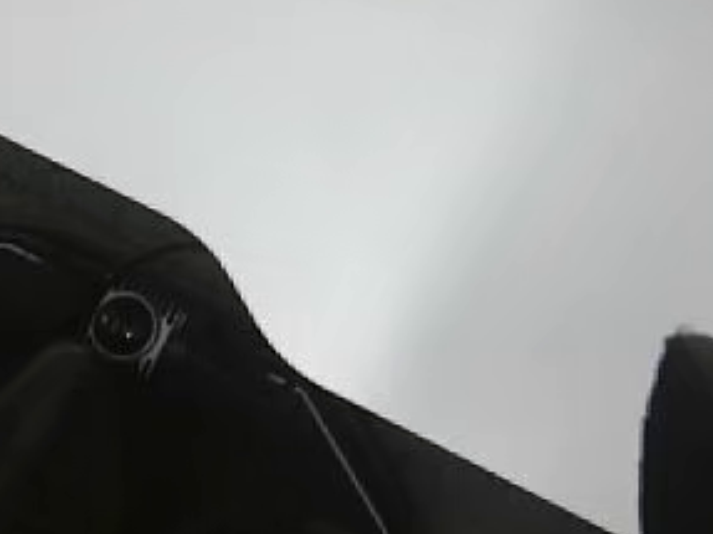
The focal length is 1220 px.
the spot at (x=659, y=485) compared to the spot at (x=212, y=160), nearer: the spot at (x=659, y=485)
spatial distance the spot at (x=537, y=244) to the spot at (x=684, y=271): 4.2 centimeters
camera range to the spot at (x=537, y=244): 34.6 centimeters
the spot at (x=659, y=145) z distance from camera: 34.3 centimeters
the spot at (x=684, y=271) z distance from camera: 34.2 centimeters
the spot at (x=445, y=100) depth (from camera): 35.1 centimeters
